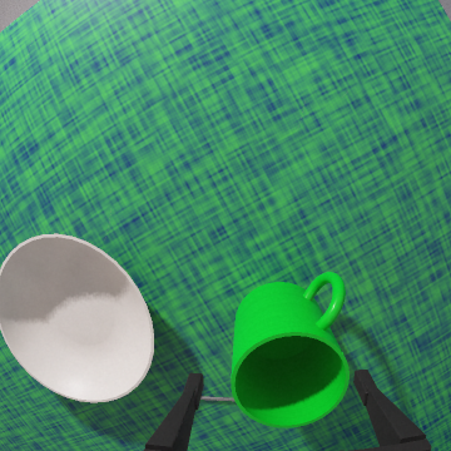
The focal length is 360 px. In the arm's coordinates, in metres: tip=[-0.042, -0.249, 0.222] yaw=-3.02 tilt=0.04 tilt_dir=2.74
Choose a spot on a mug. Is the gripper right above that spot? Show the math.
Mug: pixel (288, 363)
Where the gripper would land: (263, 277)
Error right in the image: about 0.025 m
Error up in the image: about -0.089 m
Image right, in the arm's axes = (cos(yaw), sin(yaw)) = (cos(-3.02), sin(-3.02)) = (-0.993, -0.121)
Image up, in the arm's axes = (-sin(yaw), cos(yaw)) = (0.121, -0.993)
Move = error right * image right + error up * image up = 0.025 * (-0.993, -0.121) + (-0.089) * (0.121, -0.993) = (-0.036, 0.085) m
New position = tip + move = (-0.042, -0.249) + (-0.036, 0.085) = (-0.078, -0.164) m
Distance to move = sqrt((-0.036)^2 + 0.085^2) = 0.092 m
Lined up (within 0.02 m)? 0.092 >= 0.02, so no
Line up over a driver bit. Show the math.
Driver bit: pixel (217, 399)
Where the gripper would land: (263, 277)
Error right in the image: about -0.052 m
Error up in the image: about -0.143 m
Image right, in the arm's axes = (cos(yaw), sin(yaw)) = (cos(-3.02), sin(-3.02)) = (-0.993, -0.121)
Image up, in the arm's axes = (-sin(yaw), cos(yaw)) = (0.121, -0.993)
Move = error right * image right + error up * image up = -0.052 * (-0.993, -0.121) + (-0.143) * (0.121, -0.993) = (0.034, 0.148) m
New position = tip + move = (-0.042, -0.249) + (0.034, 0.148) = (-0.008, -0.101) m
Distance to move = sqrt(0.034^2 + 0.148^2) = 0.152 m
Lined up before moving (within 0.02 m)? 0.152 >= 0.02, so no
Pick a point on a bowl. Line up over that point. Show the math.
Bowl: pixel (74, 318)
Where the gripper would land: (263, 277)
Error right in the image: about -0.205 m
Error up in the image: about -0.048 m
Image right, in the arm's axes = (cos(yaw), sin(yaw)) = (cos(-3.02), sin(-3.02)) = (-0.993, -0.121)
Image up, in the arm's axes = (-sin(yaw), cos(yaw)) = (0.121, -0.993)
Move = error right * image right + error up * image up = -0.205 * (-0.993, -0.121) + (-0.048) * (0.121, -0.993) = (0.198, 0.072) m
New position = tip + move = (-0.042, -0.249) + (0.198, 0.072) = (0.156, -0.177) m
Distance to move = sqrt(0.198^2 + 0.072^2) = 0.211 m
Lined up before moving (within 0.02 m)? 0.211 >= 0.02, so no
